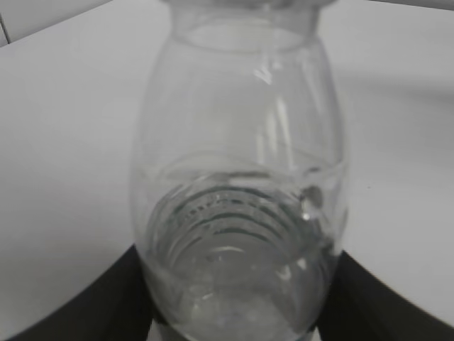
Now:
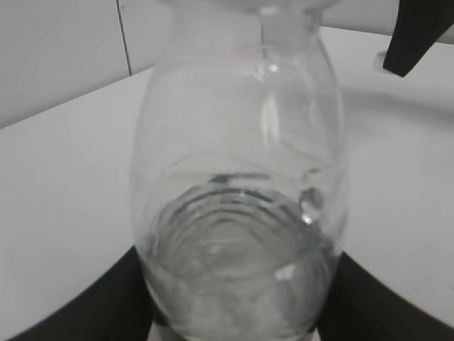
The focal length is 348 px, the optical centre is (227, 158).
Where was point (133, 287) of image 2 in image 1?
on the gripper
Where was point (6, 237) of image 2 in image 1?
out of view
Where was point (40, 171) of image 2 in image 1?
out of view
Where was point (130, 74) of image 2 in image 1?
[9, 41]
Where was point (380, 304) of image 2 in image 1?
on the gripper
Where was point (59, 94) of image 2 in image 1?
out of view
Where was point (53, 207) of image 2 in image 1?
out of view
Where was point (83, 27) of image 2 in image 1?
out of view
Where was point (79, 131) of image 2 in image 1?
out of view
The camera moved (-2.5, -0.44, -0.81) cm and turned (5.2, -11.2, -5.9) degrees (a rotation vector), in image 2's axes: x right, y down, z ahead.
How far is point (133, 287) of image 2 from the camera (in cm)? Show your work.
In image 1: it moves with the camera, so can't triangulate
Estimated depth ≈ 10.1 cm
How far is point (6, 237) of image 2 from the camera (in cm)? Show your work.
In image 1: out of view, so can't triangulate
Estimated depth ≈ 23.4 cm
